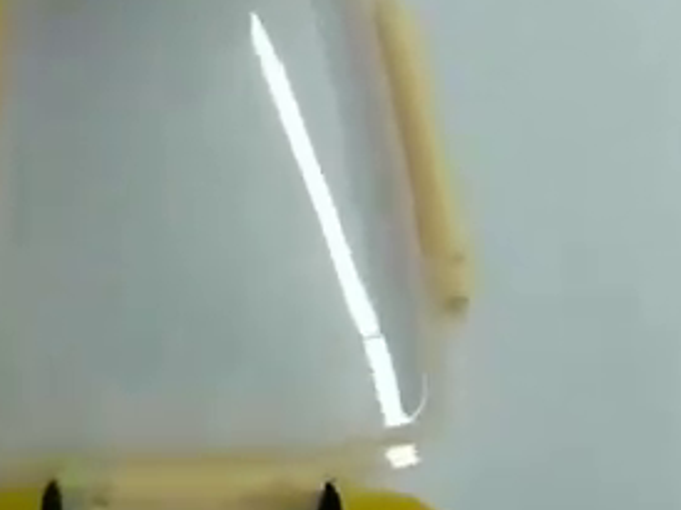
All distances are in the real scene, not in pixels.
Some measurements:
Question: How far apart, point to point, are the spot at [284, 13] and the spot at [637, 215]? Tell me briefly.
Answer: Approximately 156 millimeters.

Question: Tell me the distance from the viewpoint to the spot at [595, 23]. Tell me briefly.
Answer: I'd say 233 millimeters.

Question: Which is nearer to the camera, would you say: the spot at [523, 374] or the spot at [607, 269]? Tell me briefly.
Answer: The spot at [523, 374] sits closer.

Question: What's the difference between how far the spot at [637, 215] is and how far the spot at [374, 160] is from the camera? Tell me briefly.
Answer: Close to 32 millimeters.

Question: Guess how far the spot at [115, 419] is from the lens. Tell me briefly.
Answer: The camera is 112 millimeters from the spot at [115, 419].

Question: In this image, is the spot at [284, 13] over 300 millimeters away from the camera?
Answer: No

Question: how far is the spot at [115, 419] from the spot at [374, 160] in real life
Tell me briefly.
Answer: ~102 millimeters

